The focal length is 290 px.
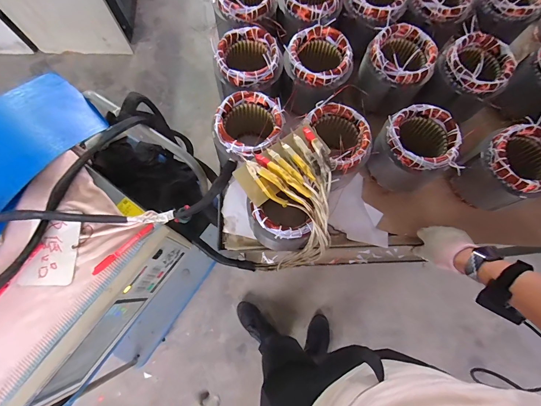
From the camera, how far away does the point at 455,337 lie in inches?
56.95

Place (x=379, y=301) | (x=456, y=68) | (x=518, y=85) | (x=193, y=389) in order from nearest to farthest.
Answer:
1. (x=456, y=68)
2. (x=518, y=85)
3. (x=193, y=389)
4. (x=379, y=301)

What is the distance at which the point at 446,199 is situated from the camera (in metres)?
0.728

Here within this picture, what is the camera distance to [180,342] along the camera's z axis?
1383 mm

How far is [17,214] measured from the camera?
0.579 meters

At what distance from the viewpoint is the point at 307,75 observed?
2.081 feet

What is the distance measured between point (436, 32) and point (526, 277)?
612mm

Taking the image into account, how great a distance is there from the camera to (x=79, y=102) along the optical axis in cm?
77.2

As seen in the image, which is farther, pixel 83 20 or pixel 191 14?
pixel 191 14

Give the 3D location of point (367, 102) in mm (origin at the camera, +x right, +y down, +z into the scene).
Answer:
(256, -267, 772)

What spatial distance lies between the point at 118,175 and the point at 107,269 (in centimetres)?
33.9

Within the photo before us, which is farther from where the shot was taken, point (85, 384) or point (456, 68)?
point (85, 384)

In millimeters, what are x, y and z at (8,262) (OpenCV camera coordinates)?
(-539, 122, 599)

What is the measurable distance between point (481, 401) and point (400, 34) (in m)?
0.724

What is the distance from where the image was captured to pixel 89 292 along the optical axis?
0.571 metres

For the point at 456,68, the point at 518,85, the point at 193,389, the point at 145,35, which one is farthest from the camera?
the point at 145,35

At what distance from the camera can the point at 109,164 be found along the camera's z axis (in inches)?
32.23

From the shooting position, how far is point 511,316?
1.660ft

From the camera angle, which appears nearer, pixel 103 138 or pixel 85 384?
pixel 103 138

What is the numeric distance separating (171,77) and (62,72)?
0.687 meters

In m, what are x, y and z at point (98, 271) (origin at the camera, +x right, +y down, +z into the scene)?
(-0.337, 0.134, 0.570)

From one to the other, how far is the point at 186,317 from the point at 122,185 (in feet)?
2.672

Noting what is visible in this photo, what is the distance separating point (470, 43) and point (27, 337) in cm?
113.5
